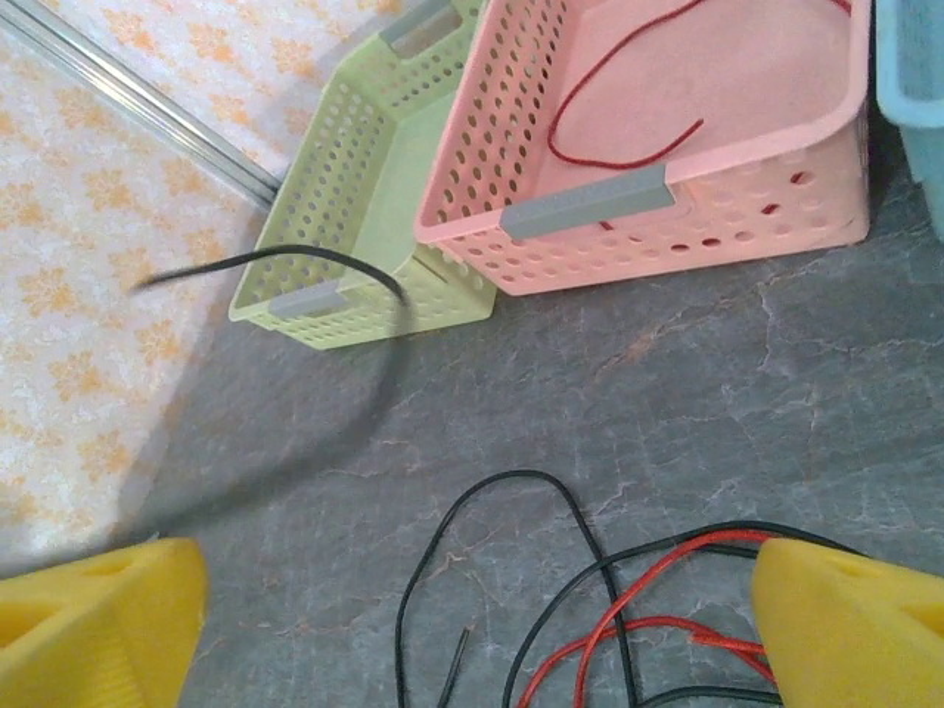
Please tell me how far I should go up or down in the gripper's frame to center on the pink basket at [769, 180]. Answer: up 35 mm
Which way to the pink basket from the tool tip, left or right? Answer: right
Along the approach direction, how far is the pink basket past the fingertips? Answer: 157 mm
